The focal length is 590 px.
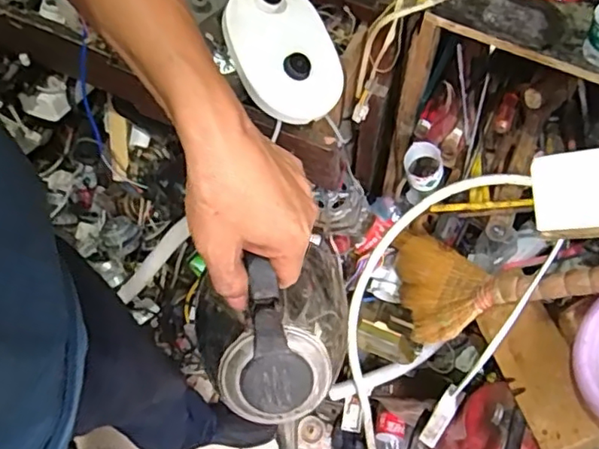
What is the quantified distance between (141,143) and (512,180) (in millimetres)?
790

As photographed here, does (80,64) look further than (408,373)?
No

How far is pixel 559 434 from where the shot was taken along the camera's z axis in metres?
0.839

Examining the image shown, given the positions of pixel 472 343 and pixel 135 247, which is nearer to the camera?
pixel 472 343

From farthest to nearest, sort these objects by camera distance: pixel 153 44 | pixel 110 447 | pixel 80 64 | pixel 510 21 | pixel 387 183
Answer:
pixel 110 447
pixel 387 183
pixel 80 64
pixel 510 21
pixel 153 44

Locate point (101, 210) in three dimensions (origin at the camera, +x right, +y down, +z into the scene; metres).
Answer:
(-0.478, -0.033, 1.457)

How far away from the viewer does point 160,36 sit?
361mm

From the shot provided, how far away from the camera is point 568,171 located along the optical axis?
0.482m

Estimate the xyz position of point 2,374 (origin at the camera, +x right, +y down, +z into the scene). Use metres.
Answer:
(-0.182, 0.092, 0.373)

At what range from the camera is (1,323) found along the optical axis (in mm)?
369

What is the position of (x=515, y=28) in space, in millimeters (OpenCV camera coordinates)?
(294, -266, 786)

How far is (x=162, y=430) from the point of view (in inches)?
44.44

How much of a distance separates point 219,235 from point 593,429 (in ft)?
2.326

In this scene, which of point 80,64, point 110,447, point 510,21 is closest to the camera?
point 510,21

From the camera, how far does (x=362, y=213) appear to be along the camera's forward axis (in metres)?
1.174

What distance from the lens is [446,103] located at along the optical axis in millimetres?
1014

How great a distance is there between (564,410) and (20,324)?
2.512ft

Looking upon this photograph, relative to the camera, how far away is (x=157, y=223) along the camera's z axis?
4.766 feet

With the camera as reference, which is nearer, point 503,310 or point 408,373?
point 503,310

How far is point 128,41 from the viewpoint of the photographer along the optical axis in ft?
1.246

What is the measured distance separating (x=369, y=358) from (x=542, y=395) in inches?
16.67

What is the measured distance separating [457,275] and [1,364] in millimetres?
800

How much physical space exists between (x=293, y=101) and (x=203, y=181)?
1.580 feet
